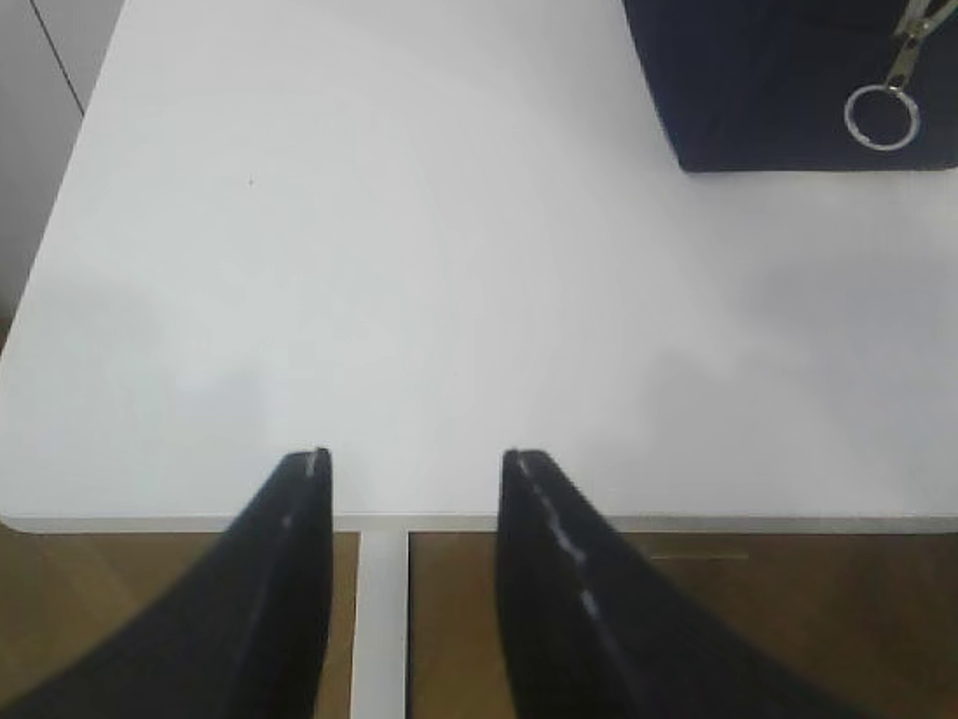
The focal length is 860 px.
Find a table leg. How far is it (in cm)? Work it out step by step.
Pixel: (377, 629)
Edge pixels: (355, 630), (405, 631)
Apparent size = sqrt((405 - 355)**2 + (631 - 630)**2) = 50 px
Real size ~ 5.8 cm
Depth = focal length * real size / apparent size = 860 * 5.8 / 50 = 99.8 cm
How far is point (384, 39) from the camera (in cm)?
48.9
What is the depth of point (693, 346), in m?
0.357
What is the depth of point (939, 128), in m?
0.373
